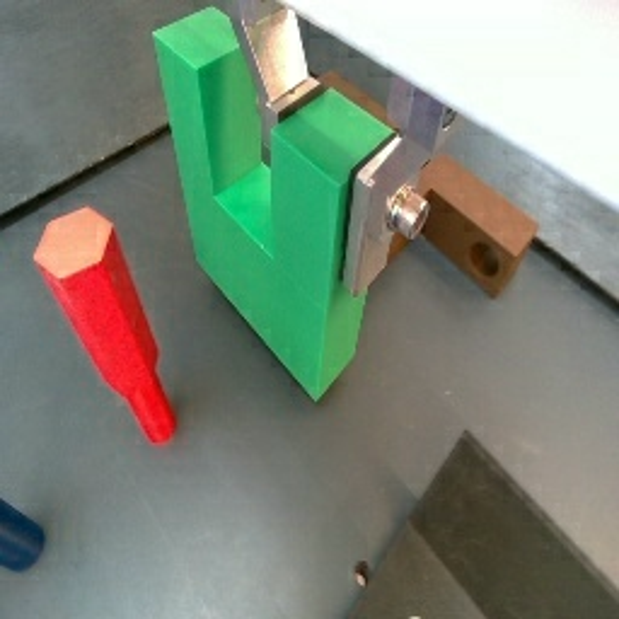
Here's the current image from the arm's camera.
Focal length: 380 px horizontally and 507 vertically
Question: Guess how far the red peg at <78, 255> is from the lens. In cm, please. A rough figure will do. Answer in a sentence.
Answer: The camera sees the red peg at <78, 255> at a depth of 11 cm.

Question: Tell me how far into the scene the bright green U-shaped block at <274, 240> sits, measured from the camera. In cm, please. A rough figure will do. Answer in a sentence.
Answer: From the lens, the bright green U-shaped block at <274, 240> is about 16 cm away.

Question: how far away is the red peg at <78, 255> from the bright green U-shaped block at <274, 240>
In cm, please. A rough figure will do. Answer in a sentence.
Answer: In the real scene, the bright green U-shaped block at <274, 240> and the red peg at <78, 255> are separated by 7 cm, point to point.

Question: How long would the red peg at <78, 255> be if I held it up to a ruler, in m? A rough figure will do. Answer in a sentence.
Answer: End to end, the red peg at <78, 255> spans about 0.10 m.

